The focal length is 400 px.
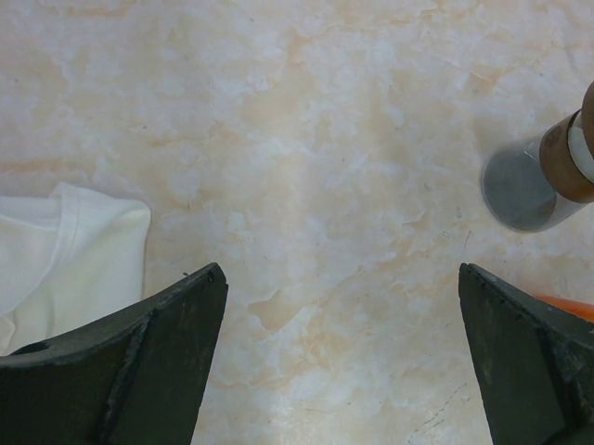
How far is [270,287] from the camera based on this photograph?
1.080ft

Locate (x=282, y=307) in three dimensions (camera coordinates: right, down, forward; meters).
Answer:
(-0.011, 0.068, 0.327)

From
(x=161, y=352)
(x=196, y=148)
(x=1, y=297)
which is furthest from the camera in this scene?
(x=196, y=148)

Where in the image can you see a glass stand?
(517, 190)

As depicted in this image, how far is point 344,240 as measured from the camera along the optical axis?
0.344 meters

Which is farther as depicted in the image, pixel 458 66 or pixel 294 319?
pixel 458 66

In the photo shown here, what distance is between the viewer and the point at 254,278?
330mm

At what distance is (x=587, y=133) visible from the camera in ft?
0.780

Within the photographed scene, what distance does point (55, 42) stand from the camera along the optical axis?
36.0 cm

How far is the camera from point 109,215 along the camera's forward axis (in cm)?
28.8

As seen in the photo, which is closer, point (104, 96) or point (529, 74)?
point (104, 96)

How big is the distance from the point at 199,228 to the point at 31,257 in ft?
0.363

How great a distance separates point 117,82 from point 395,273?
0.946 feet

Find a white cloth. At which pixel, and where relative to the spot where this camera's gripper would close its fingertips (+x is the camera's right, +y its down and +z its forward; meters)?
(25, 269), offset (-0.187, 0.010, 0.123)

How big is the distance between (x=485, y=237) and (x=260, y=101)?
242 millimetres

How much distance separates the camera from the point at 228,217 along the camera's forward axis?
339 millimetres

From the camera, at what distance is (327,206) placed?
0.350 m

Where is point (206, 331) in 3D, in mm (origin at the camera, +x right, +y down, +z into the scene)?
(-28, 35, 132)

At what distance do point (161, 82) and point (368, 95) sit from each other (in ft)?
0.609
